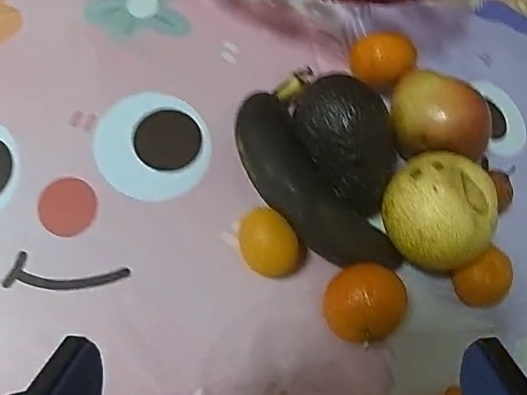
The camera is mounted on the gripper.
(1) I'd like the distance from the camera to the small orange fruit at <367, 298>.
Solution: 25.1 cm
(2) I'd like to know the width of the small orange fruit at <367, 298>.
Solution: 4.5 cm
(3) i need the depth for the red apple
Solution: 28.4 cm
